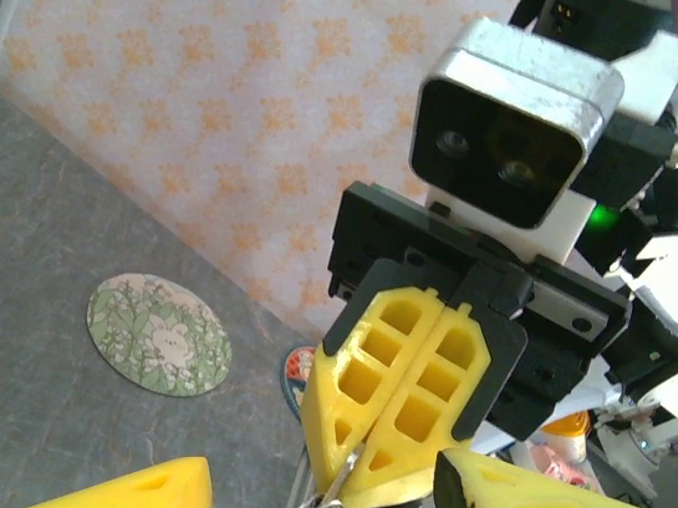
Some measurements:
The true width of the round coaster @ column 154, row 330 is 17.8 centimetres.
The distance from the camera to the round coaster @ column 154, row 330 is 57.2 centimetres.
